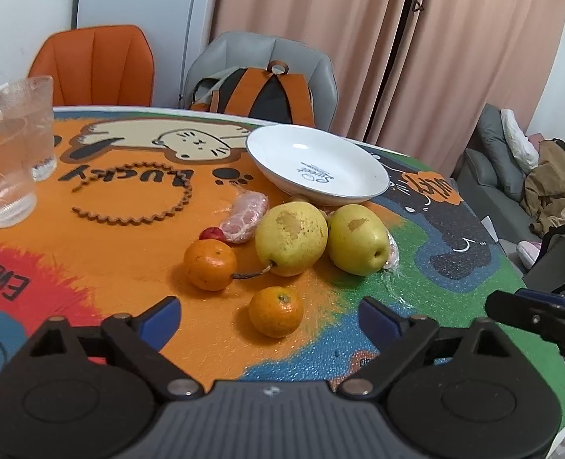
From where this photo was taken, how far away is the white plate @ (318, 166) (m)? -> Roughly 0.451m.
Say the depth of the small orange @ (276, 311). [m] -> Depth: 0.206m.
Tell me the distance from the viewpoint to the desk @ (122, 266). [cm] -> 23.4cm from the camera.
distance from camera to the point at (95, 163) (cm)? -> 34.3cm from the camera.
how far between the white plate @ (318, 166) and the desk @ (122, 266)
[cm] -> Around 32.0cm.
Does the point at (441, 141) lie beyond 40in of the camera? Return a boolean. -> True
